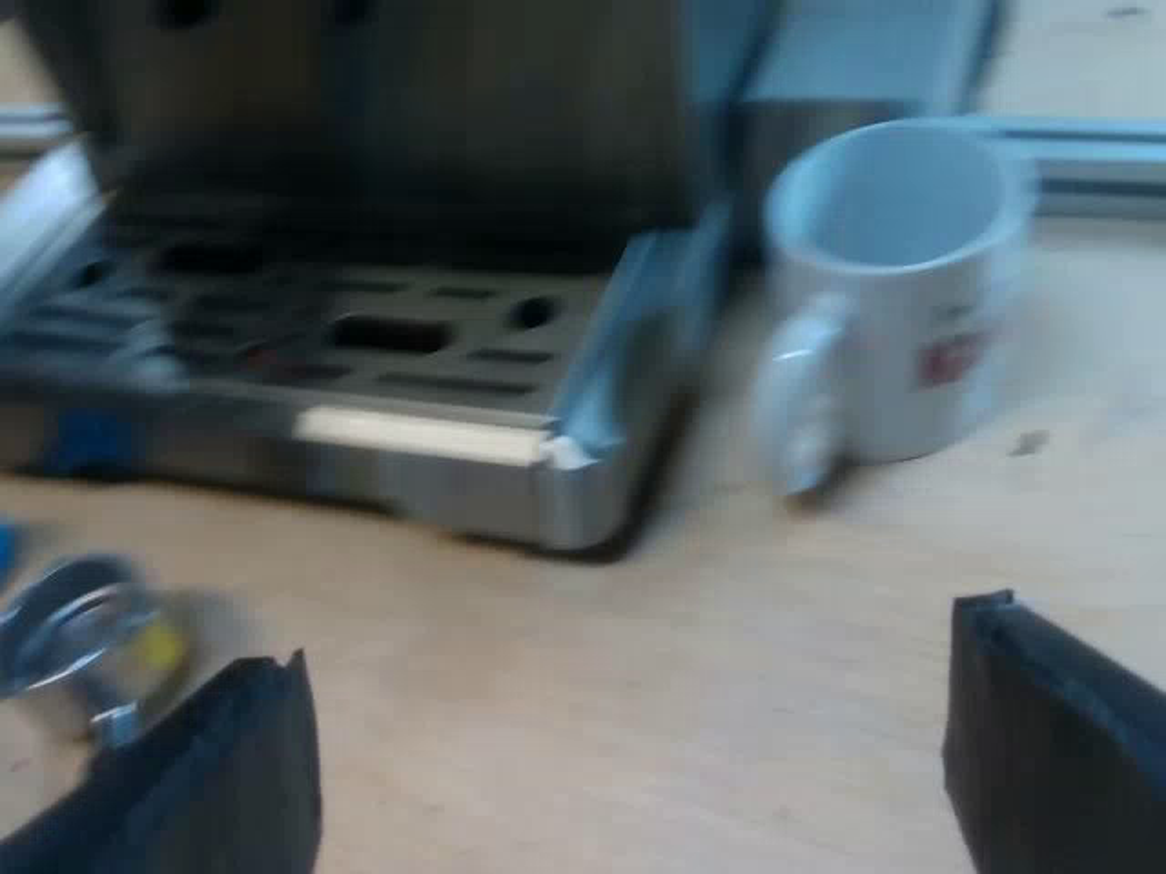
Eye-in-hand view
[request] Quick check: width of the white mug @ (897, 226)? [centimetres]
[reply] Around 7.6cm, I'd say.
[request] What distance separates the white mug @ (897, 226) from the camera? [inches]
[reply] Estimated at 16.6in.
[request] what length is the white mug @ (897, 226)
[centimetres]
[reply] around 12.2cm
